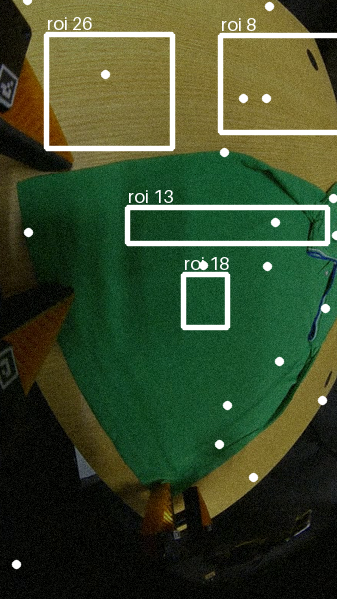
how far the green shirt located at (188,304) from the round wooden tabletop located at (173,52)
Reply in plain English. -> About 203 millimeters.
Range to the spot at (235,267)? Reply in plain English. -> Estimated at 198 millimeters.
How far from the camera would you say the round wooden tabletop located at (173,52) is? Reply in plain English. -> 117 millimeters.
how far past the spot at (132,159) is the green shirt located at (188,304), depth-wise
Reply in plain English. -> Just about 48 millimeters.
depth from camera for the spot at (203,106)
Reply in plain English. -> It's about 145 millimeters away.
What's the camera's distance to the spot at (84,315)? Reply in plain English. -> About 144 millimeters from the camera.
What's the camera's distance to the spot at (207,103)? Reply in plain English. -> Somewhere near 146 millimeters.
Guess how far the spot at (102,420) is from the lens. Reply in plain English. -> 172 millimeters from the camera.
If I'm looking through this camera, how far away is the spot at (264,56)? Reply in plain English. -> Approximately 169 millimeters.
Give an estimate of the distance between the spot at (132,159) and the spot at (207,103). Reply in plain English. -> ~93 millimeters
